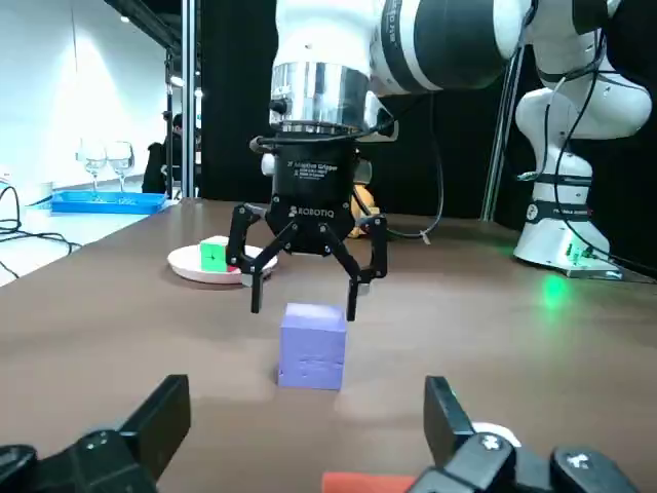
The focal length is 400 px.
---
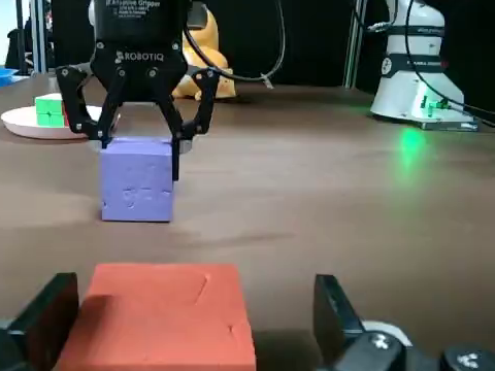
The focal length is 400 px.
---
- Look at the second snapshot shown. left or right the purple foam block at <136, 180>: left
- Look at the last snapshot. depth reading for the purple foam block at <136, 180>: 13.2 in
